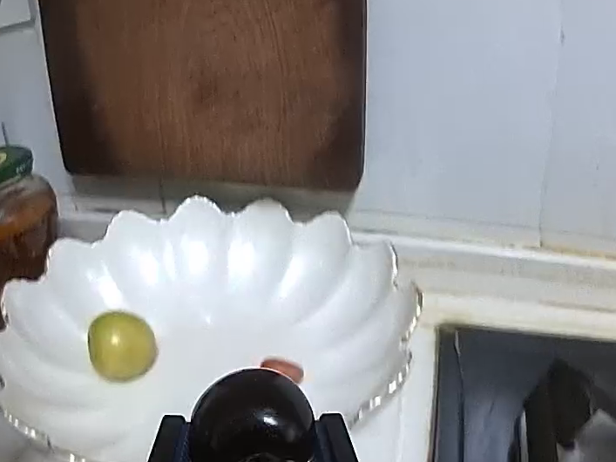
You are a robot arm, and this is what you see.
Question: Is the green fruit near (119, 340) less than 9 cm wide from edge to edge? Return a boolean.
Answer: true

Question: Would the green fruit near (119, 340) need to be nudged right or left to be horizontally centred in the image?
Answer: right

